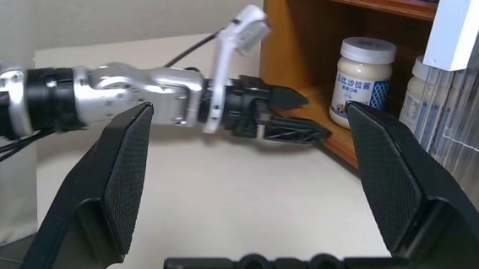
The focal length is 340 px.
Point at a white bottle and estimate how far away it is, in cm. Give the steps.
Location: (365, 69)
Endpoints: (336, 78), (387, 88)
Size in pixels = √((387 − 336)² + (88 − 78)²) = 52 px
True size ≈ 4.6 cm
Depth = focal length × true size / size in pixels = 340 × 4.6 / 52 = 30.1 cm
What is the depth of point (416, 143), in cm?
7.9
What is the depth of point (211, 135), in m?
0.346
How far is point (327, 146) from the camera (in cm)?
30.5
